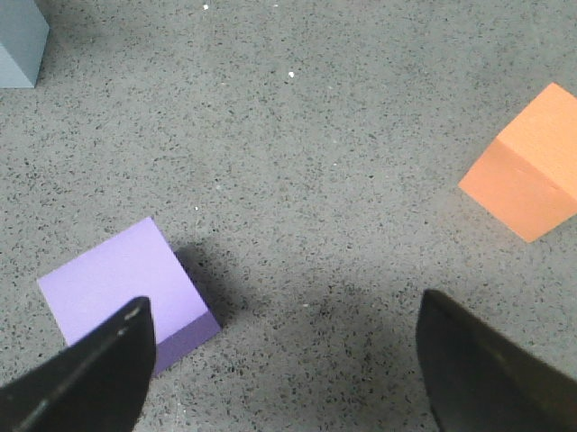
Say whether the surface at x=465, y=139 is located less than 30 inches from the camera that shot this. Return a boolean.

true

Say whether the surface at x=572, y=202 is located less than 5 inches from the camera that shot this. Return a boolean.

false

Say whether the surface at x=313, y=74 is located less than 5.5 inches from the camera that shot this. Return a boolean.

false

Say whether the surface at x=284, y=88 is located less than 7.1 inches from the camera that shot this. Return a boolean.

false

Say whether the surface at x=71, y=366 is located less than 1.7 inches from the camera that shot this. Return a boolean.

false

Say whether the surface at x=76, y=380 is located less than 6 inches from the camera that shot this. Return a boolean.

true

